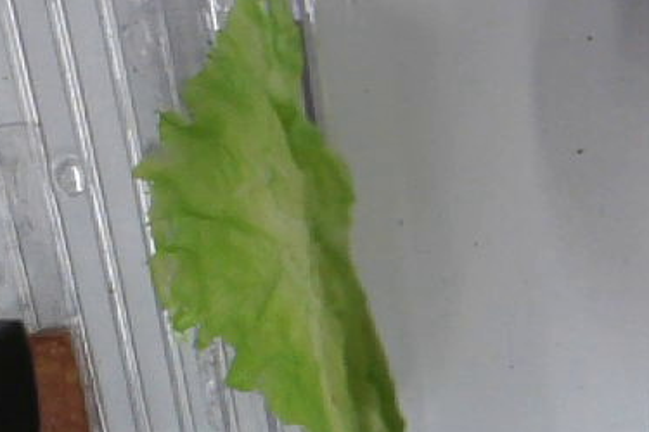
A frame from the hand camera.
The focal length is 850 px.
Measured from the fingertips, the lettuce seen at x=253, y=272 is 67 millimetres away.
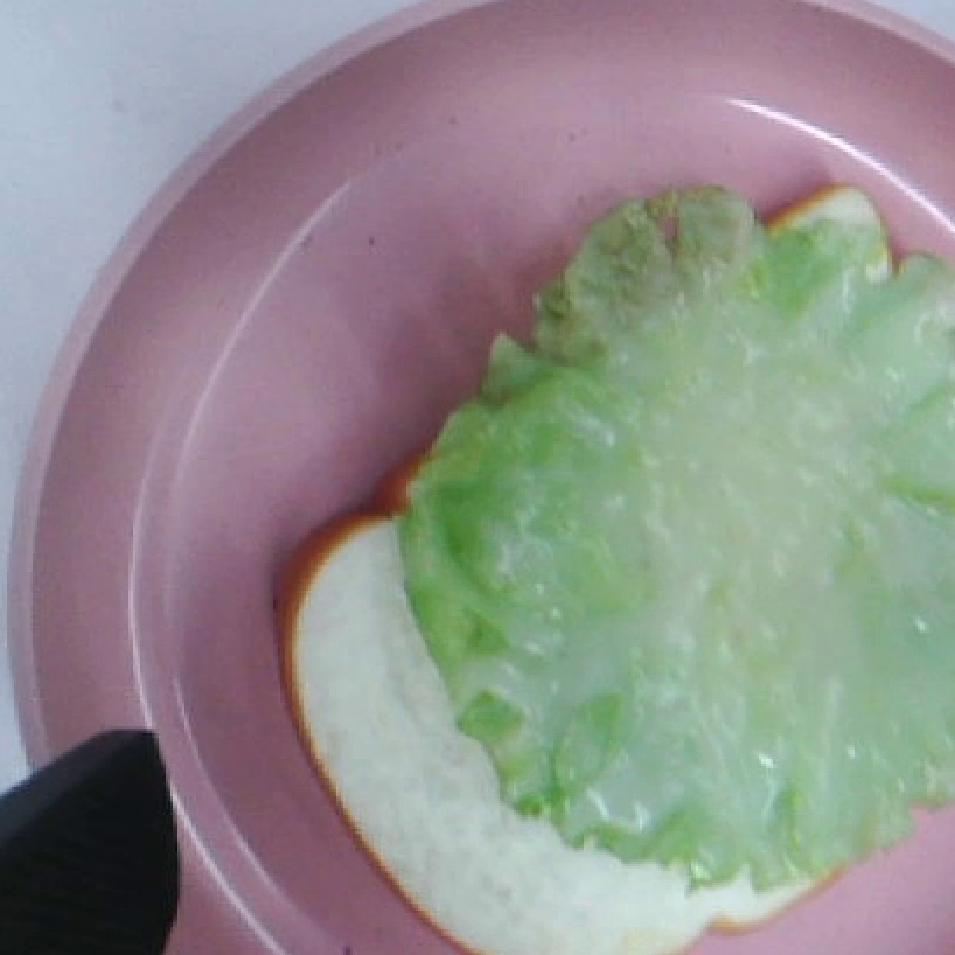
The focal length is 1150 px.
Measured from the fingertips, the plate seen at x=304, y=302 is 112 millimetres away.
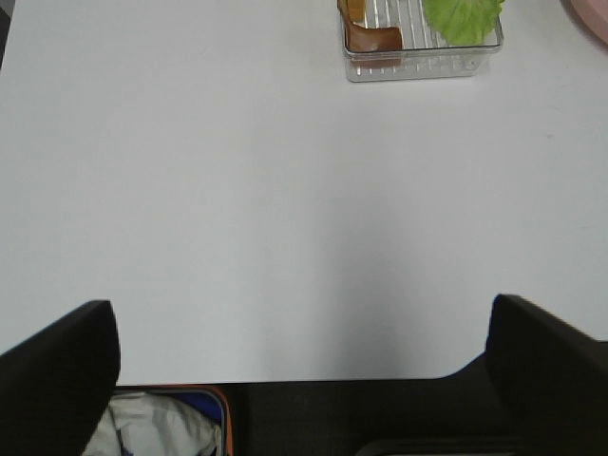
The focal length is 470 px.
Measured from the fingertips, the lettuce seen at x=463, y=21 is 403 millimetres away.
